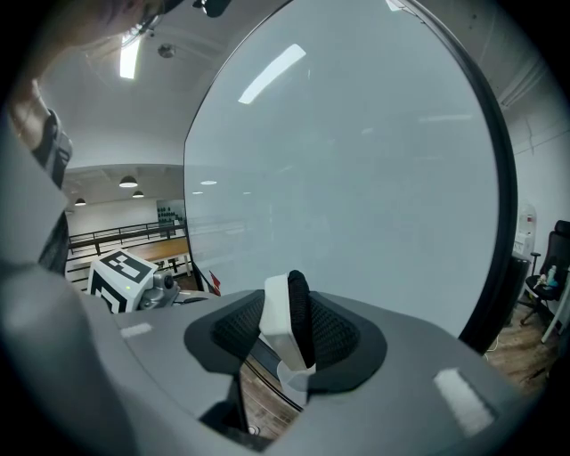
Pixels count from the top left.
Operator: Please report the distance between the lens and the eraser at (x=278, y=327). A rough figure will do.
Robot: 9 centimeters
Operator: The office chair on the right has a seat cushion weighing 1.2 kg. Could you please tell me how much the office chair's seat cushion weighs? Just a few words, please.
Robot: 1.2 kg
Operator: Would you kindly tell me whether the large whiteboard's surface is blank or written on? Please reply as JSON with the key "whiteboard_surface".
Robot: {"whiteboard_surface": "blank"}
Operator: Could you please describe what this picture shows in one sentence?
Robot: A fisheye view from a gripper shows its dark fingers holding a white and black block-shaped object in front of a large whiteboard, in an indoor space with a railing, ceiling lights and an office chair.
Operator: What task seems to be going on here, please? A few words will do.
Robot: Wiping a whiteboard with an eraser
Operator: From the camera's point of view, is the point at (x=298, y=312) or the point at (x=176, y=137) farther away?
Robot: the point at (x=176, y=137)
